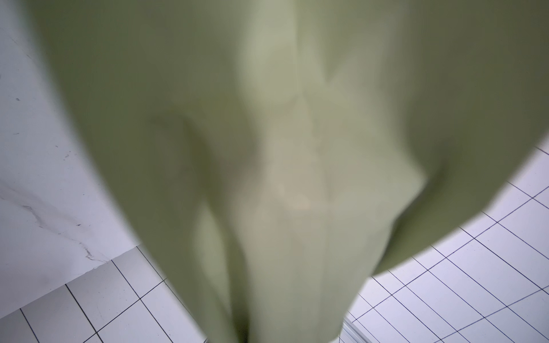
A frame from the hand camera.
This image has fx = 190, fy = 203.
For this image, determine the depth of pixel [370, 291]. 24.4 in
does pixel [138, 284] sit closer to the lens than pixel [106, 193] does
Answer yes or no. no
Distance, pixel [281, 309] to pixel [470, 313]? 30.1 in
Does pixel [123, 265] lie beyond 10 in of the camera? Answer yes or no. yes
Tell me the distance between the camera and pixel [275, 280]. 2.7 in
Does pixel [470, 313] appear closer to the camera than pixel [281, 309] in this picture? Answer yes or no. no
Find the distance between pixel [370, 291] and pixel [123, 265]. 28.1 in
